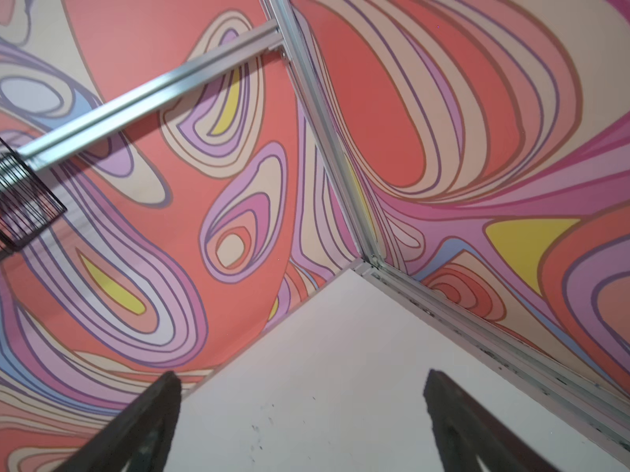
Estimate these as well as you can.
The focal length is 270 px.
Operator: What's the straight distance from the surface at column 276, row 376 over to the surface at column 398, row 395?
Robot: Straight line: 20.8 cm.
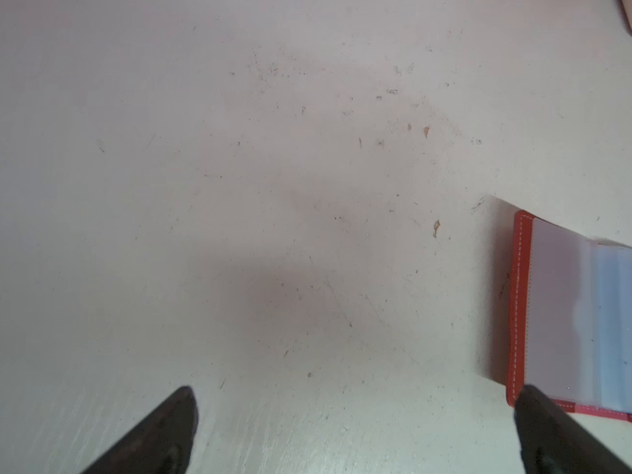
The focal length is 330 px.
Operator: What's the straight distance from the surface at column 627, row 131 over to the surface at column 433, row 131?
Robot: Straight line: 17.1 cm.
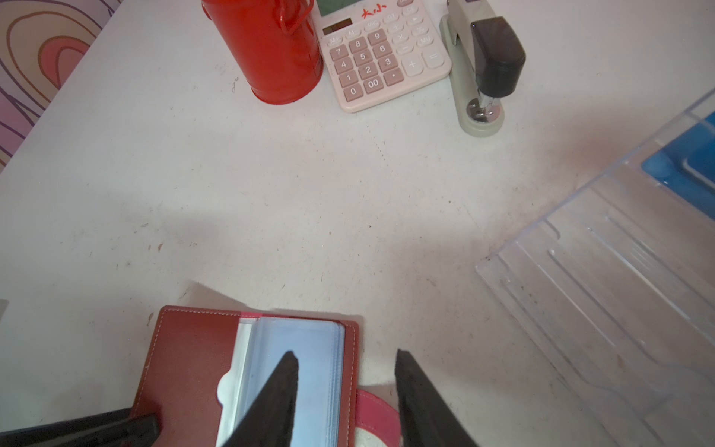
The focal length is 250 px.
Operator: What's the straight distance from the surface at column 425, row 45 over to the surface at column 113, row 371?
Robot: Straight line: 40.8 cm.
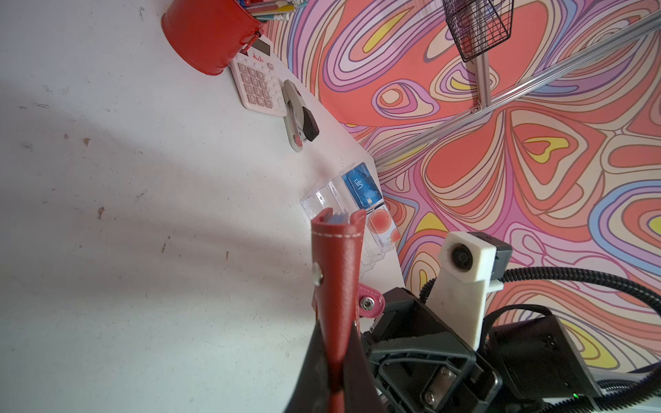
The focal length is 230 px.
Operator: What's the straight distance from the surface at column 211, row 147 over to the surface at column 122, row 79?
Robot: Straight line: 10.7 cm.
